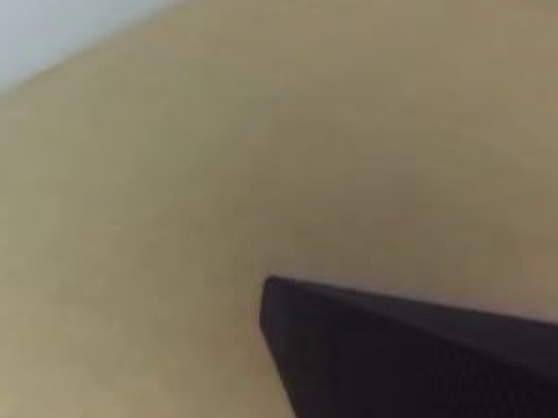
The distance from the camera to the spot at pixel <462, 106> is 14.3 in.
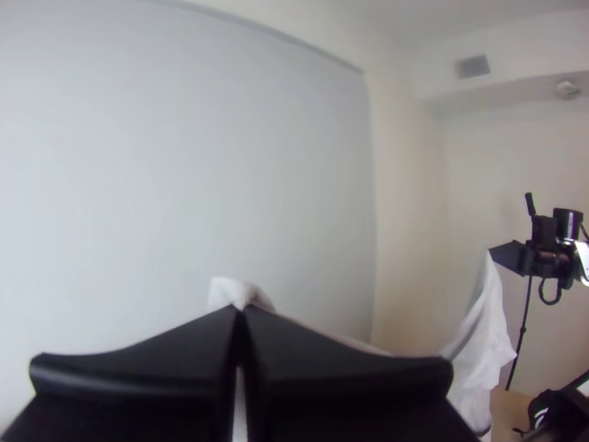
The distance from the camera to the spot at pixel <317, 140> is 44.7 in.
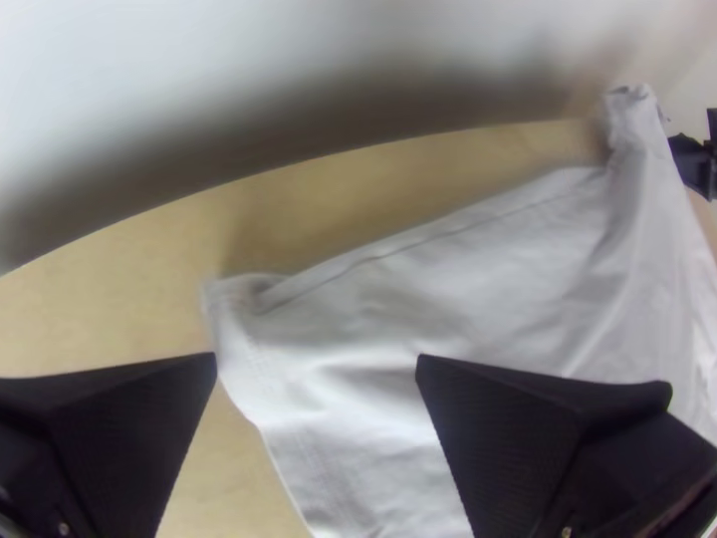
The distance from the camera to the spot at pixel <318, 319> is 5.9 in.
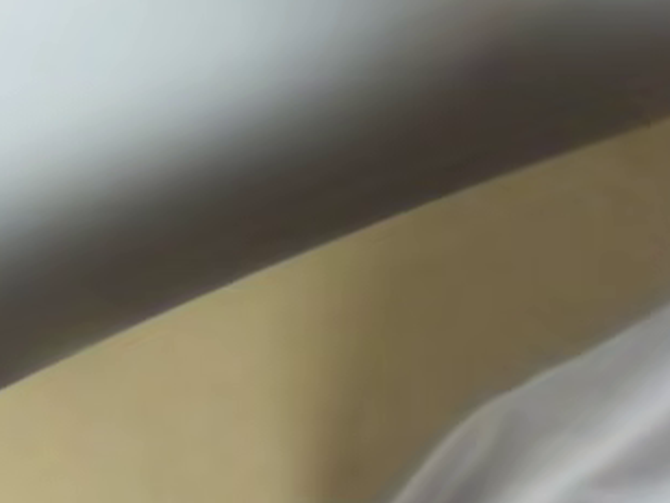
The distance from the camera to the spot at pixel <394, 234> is 11.5 in.
